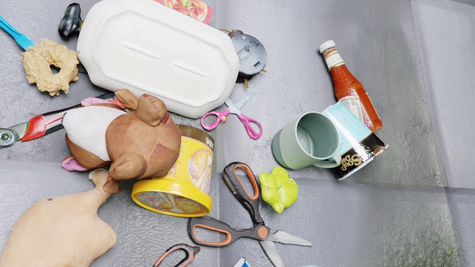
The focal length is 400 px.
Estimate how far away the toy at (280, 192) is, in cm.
68.7
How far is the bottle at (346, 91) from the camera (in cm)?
81.5
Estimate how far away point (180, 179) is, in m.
0.560
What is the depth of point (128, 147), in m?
0.493
